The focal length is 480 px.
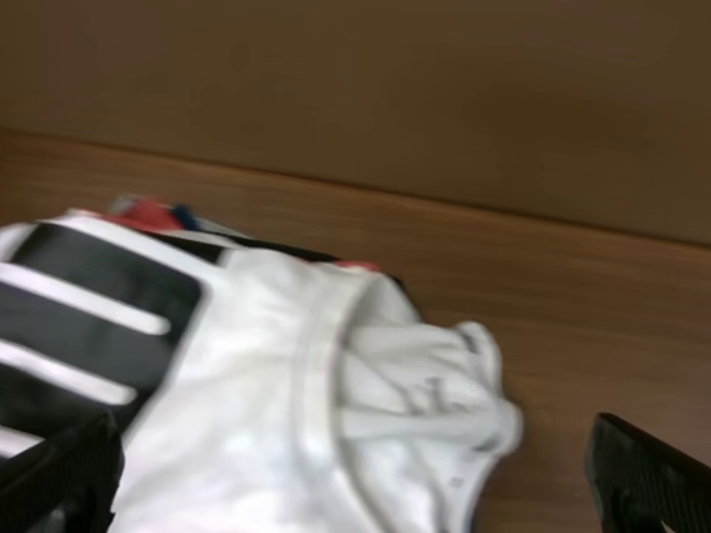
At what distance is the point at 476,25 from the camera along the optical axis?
0.891 ft

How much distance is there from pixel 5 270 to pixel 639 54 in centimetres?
35.8

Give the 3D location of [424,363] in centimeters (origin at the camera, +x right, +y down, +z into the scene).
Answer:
(3.5, 5.0, 24.6)

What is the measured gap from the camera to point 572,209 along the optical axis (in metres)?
0.425

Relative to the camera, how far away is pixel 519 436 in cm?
36.3

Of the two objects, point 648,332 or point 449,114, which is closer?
point 449,114

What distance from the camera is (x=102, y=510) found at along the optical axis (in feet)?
0.291

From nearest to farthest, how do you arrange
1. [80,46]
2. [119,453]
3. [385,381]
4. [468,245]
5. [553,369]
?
[119,453]
[385,381]
[80,46]
[553,369]
[468,245]

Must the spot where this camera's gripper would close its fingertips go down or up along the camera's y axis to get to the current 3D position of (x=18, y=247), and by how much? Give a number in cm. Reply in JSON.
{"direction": "up", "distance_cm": 4.4}

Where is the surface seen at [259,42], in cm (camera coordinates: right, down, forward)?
(-6.1, -14.4, 30.8)

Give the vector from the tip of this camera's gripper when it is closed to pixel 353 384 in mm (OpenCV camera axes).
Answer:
(-1, 21, 132)

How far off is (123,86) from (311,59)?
159mm

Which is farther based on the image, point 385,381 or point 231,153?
point 231,153

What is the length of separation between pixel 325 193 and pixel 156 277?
0.733 ft

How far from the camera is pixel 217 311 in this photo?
0.236 meters

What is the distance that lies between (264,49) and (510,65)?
15.7cm

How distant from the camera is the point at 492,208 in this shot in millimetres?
442

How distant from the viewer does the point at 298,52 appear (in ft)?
1.020

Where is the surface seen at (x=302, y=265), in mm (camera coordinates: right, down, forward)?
(-29, 0, 267)

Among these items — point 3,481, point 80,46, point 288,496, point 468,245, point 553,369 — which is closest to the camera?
point 3,481

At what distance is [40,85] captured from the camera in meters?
0.384

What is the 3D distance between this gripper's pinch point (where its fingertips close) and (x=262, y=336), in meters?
0.143

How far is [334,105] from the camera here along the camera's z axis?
13.90 inches

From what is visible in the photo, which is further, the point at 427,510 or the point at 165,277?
the point at 165,277

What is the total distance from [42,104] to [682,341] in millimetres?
579

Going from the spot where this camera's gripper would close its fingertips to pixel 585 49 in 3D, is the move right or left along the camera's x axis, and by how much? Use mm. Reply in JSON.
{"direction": "right", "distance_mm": 133}

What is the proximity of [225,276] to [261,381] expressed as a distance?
5.7cm
